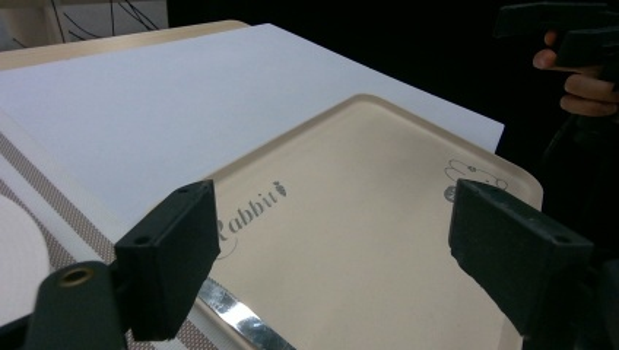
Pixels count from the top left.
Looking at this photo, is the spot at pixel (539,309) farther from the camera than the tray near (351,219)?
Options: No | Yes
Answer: No
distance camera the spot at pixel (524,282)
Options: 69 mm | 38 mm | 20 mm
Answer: 69 mm
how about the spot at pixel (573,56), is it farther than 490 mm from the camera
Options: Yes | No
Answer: No
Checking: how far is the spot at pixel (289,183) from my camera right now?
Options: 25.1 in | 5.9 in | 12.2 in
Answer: 12.2 in
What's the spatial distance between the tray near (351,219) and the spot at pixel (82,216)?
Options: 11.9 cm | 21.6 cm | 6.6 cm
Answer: 21.6 cm
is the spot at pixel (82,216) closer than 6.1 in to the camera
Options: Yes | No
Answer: No
